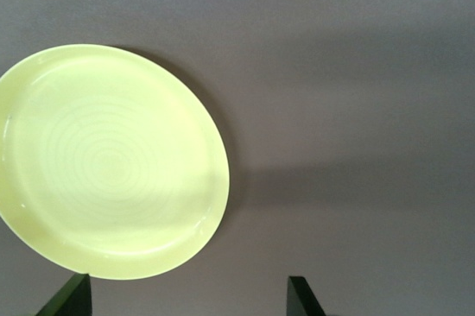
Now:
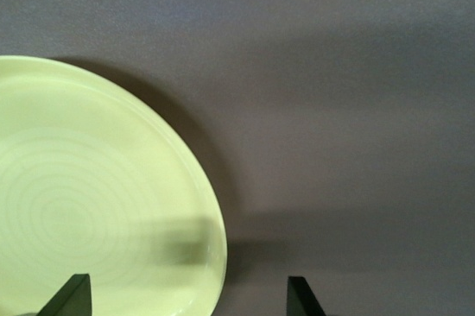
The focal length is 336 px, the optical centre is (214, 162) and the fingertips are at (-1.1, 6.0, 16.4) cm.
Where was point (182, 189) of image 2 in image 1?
[200, 146]
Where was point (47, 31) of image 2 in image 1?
[105, 26]
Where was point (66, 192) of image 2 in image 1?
[112, 144]
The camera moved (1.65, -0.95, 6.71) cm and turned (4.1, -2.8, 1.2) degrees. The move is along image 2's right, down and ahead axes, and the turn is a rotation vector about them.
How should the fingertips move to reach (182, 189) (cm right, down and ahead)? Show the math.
Same point in image 1: (200, 146)
Lens distortion: small
Without the rotation = (200, 146) rotated by (-4.1, 2.8, -1.2) degrees = (216, 170)
Parallax in x = 216 − 182 = 34 px
Pixels from centre = 216 − 214 = 2 px
Depth = (focal length × move right − pixels from centre × move ahead) / parallax = (336 × 1.65 − 2 × 6.71) / 34 = (554.4 − 13.42) / 34 = 540.98 / 34 = 15.9 cm
Right of the camera = (x − centre x) × depth / focal length = (182 − 214) × 15.9 / 336 = -1.5 cm
Down from the camera = (y − centre y) × depth / focal length = (189 − 162) × 15.9 / 336 = 1.3 cm
From the fingertips = (right, down, depth) − fingertips = (-1.5, 1.3, 15.9) − (-1.1, 6.0, 16.4) = (-0.4, -4.7, -0.5) cm
Between the fingers? no
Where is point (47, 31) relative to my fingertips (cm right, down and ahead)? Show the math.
Same point in image 1: (105, 26)
Lens distortion: small
Without the rotation = (105, 26) rotated by (-4.1, 2.8, -1.2) degrees = (123, 57)
Parallax in x = 123 − 47 = 76 px
Pixels from centre = 123 − 214 = -91 px
Depth = (focal length × move right − pixels from centre × move ahead) / parallax = (336 × 1.65 − (-91) × 6.71) / 76 = (554.4 − (-610.61)) / 76 = 1165.01 / 76 = 15.3 cm
Right of the camera ≈ -7.7 cm
Down from the camera ≈ -6.1 cm
From the fingertips = (right, down, depth) − fingertips = (-7.7, -6.1, 15.3) − (-1.1, 6.0, 16.4) = (-6.6, -12.1, -1.1) cm
Between the fingers? no
